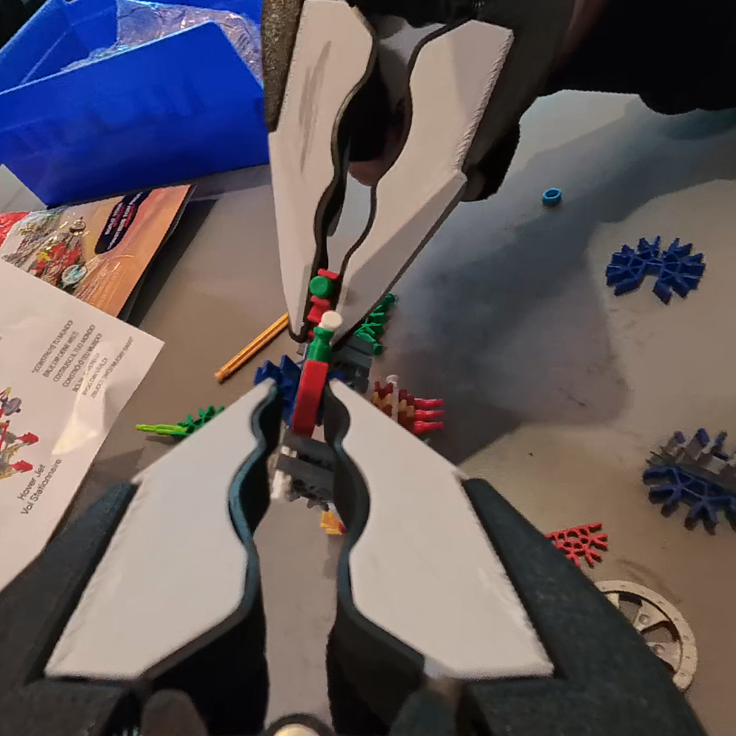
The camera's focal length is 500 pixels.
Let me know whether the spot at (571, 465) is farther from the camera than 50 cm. No
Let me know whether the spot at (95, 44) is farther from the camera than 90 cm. No
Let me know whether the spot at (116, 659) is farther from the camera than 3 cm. Yes
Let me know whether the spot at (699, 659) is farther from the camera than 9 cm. Yes
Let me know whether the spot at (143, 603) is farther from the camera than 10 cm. No
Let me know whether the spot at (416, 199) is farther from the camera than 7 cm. Yes
